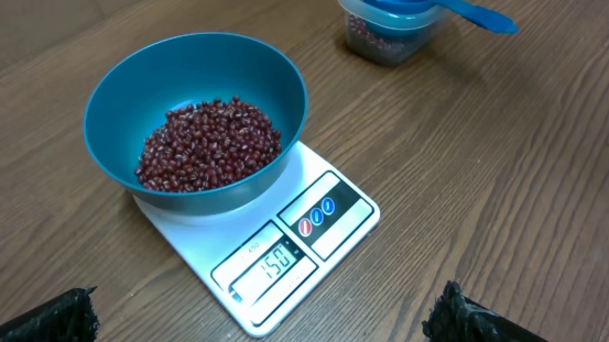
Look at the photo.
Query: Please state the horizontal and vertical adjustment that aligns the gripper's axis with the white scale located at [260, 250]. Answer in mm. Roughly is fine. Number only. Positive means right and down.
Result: [-8, 103]
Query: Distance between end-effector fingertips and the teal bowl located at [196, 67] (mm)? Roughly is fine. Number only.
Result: 286
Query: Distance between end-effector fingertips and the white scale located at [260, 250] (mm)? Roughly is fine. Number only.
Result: 195
